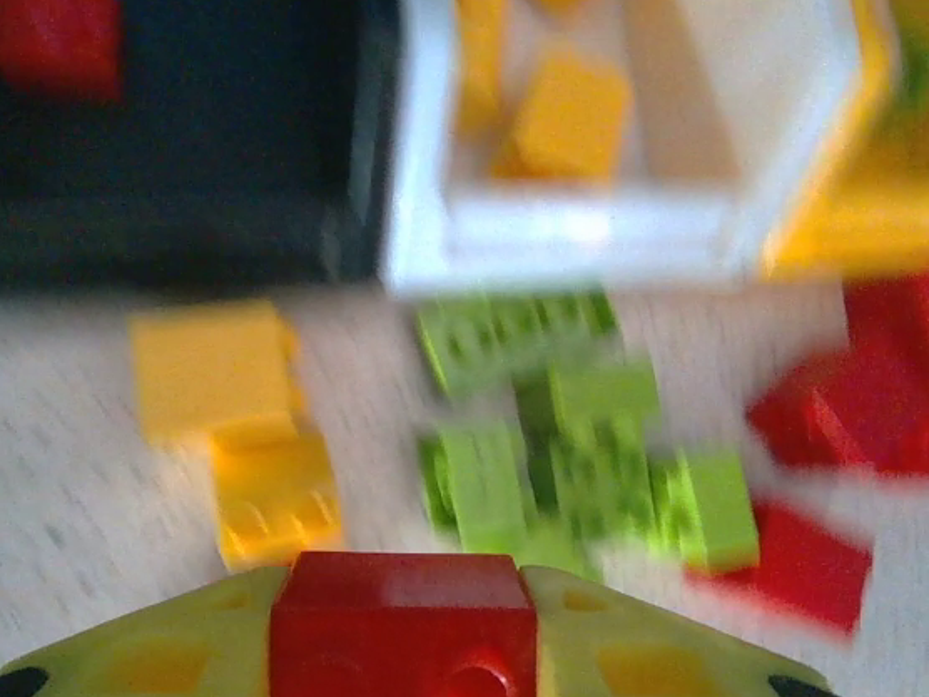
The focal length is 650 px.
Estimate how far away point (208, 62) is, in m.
0.209
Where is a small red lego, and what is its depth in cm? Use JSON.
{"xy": [812, 574], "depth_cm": 19.4}
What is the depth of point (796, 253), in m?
0.204
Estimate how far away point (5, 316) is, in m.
0.188
